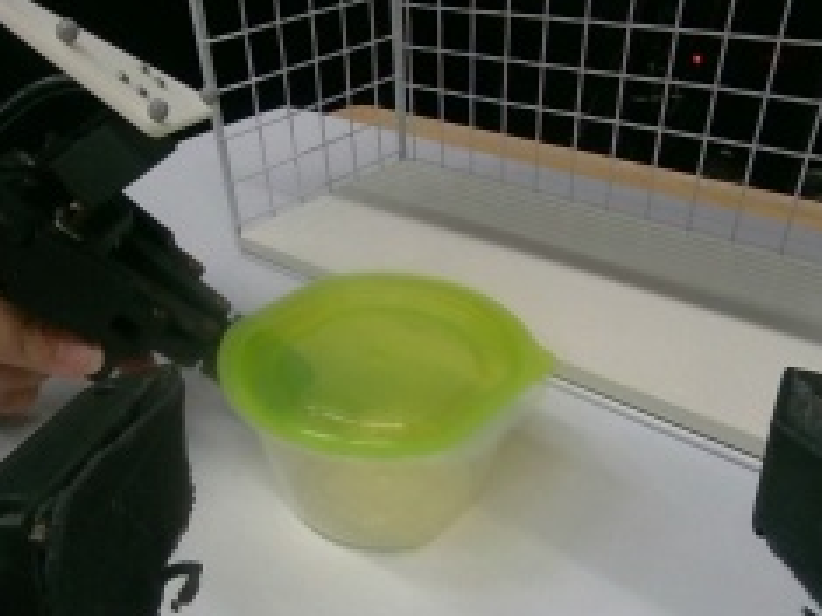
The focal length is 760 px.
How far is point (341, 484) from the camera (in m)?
0.248
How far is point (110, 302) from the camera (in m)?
0.266
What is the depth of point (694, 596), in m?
0.249
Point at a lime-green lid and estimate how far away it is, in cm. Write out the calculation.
Position in the image: (386, 362)
Edge pixels: (218, 365), (550, 365)
Size in the image = 550 - 218 = 332 px
True size: about 11.2 cm
Distance = focal length * true size / size in the image = 760 * 11.2 / 332 = 25.6 cm
